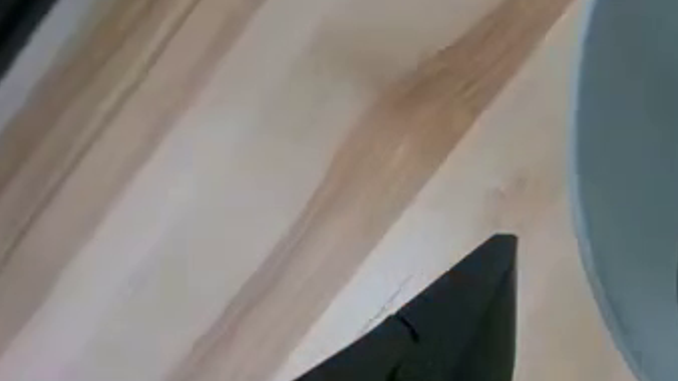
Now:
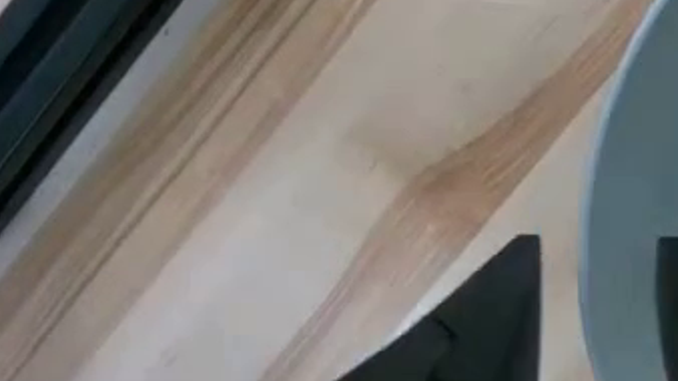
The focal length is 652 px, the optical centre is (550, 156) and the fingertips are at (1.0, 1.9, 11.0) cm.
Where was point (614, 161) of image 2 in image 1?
[596, 81]
